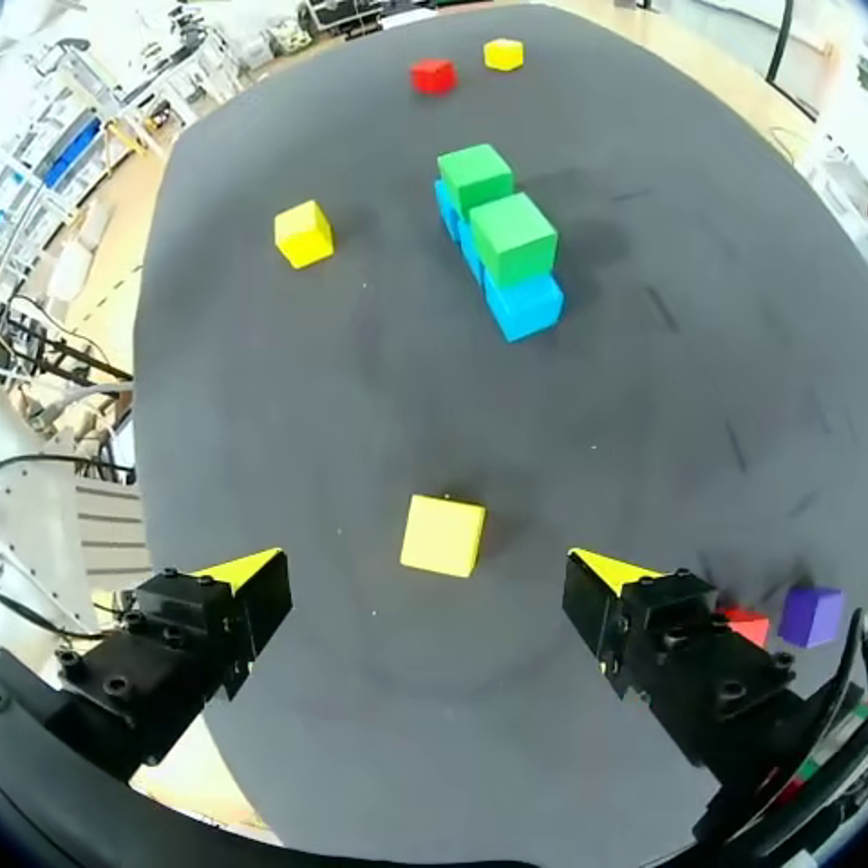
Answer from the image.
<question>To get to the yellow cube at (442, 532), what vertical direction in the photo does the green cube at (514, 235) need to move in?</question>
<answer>Down</answer>
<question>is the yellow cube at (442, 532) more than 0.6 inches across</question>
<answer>Yes</answer>
